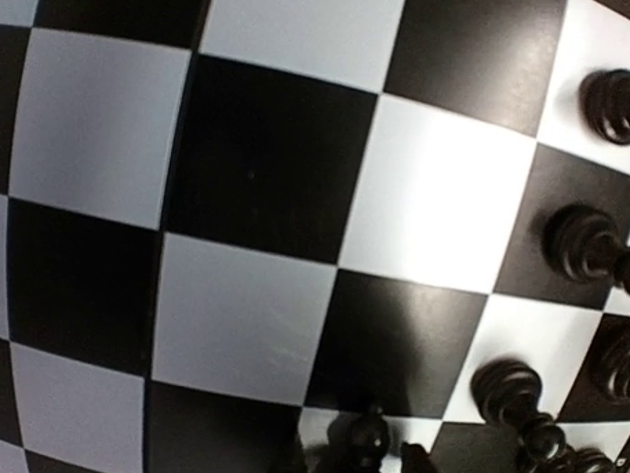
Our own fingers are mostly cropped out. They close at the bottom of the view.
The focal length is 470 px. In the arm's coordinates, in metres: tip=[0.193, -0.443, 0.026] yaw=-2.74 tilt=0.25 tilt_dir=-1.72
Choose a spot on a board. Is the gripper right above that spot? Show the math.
Board: at (244, 144)
Spot straight below the gripper: (355, 463)
Gap right in the picture ≈ -0.019 m
Gap up in the picture ≈ 0.068 m
Picture right, in the arm's axes = (cos(yaw), sin(yaw)) = (cos(-2.74), sin(-2.74)) = (-0.920, -0.391)
Picture up, in the arm's axes = (-sin(yaw), cos(yaw)) = (0.391, -0.920)
Move = gap right * picture right + gap up * picture up = -0.019 * (-0.920, -0.391) + 0.068 * (0.391, -0.920) = (0.044, -0.055) m
Target = tip + move = (0.193, -0.443) + (0.044, -0.055) = (0.237, -0.498) m
Distance to move = sqrt(0.044^2 + (-0.055)^2) = 0.070 m
Lined up (within 0.02 m)? 0.070 >= 0.02, so no
